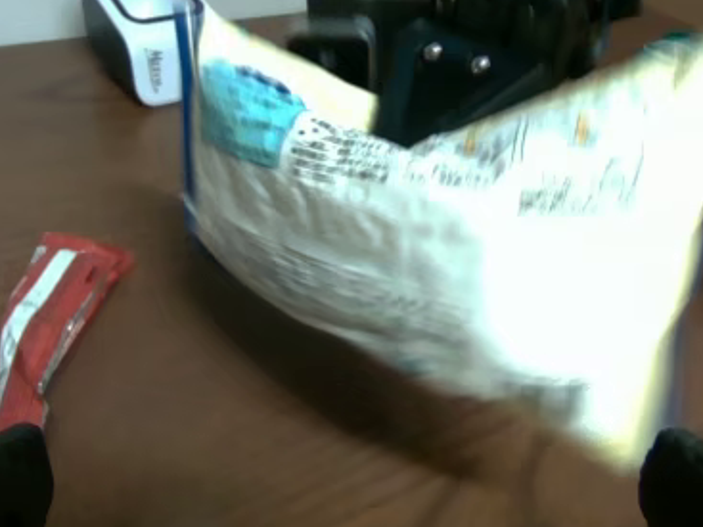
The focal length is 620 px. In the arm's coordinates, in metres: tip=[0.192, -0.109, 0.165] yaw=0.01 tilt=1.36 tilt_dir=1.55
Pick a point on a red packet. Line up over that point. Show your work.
Red packet: at (75, 269)
Where the gripper would land: below the picture
Offset right in the picture ≈ -0.131 m
Offset up in the picture ≈ 0.216 m
Picture right, in the arm's axes = (cos(yaw), sin(yaw)) = (cos(0.01), sin(0.01)) = (1.000, 0.010)
Picture up, in the arm's axes = (-sin(yaw), cos(yaw)) = (-0.010, 1.000)
Move = offset right × picture right + offset up × picture up = -0.131 × (1.000, 0.010) + 0.216 × (-0.010, 1.000) = (-0.133, 0.215) m
Goal = tip + move = (0.192, -0.109) + (-0.133, 0.215) = (0.059, 0.106) m
Distance to move = √((-0.133)² + 0.215²) = 0.253 m
Lined up before the move (within 0.02 m)? 0.253 ≥ 0.02, so no
